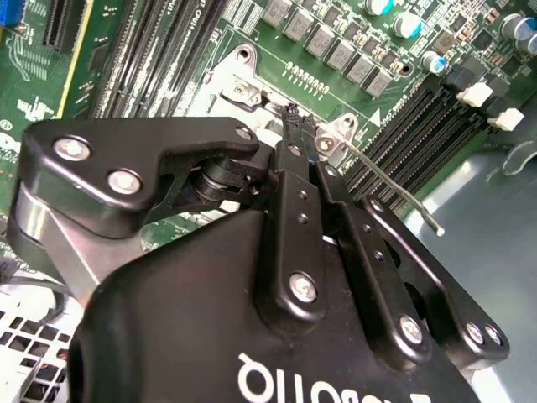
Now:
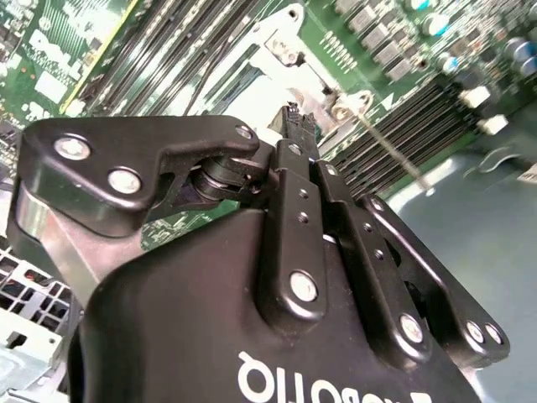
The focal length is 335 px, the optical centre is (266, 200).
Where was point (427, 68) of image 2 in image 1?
[412, 72]
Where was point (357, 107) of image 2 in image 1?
[341, 133]
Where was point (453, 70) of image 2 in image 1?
[443, 68]
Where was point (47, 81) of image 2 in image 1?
hidden
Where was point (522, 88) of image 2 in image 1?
[535, 67]
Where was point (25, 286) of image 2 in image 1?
[58, 367]
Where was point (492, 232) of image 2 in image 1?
[531, 252]
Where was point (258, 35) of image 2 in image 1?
[212, 85]
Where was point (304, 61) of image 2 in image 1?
[268, 101]
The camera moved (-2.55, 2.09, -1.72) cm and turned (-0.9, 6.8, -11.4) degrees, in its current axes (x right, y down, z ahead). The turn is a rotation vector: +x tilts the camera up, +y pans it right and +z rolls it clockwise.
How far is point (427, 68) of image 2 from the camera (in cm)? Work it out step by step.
Match in image 1: (412, 72)
Lens distortion: small
Corrected for the turn = (412, 72) rotated by (0.9, -6.8, 11.4) degrees = (389, 98)
Shift in x = 389 - 427 = -38 px
Pixels from centre = 389 - 266 = 123 px
Depth = (focal length * move right - pixels from centre * move ahead) / shift = (335 * (-2.55) - 123 * (-1.72)) / (-38) = (-854.25 - (-211.56)) / (-38) = -642.69 / (-38) = 16.9 cm
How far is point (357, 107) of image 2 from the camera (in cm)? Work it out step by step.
Match in image 1: (341, 133)
Lens distortion: small
Corrected for the turn = (341, 133) rotated by (0.9, -6.8, 11.4) degrees = (313, 141)
Shift in x = 313 - 357 = -44 px
Pixels from centre = 313 - 266 = 47 px
Depth = (focal length * move right - pixels from centre * move ahead) / shift = (335 * (-2.55) - 47 * (-1.72)) / (-44) = (-854.25 - (-80.84)) / (-44) = -773.41 / (-44) = 17.6 cm
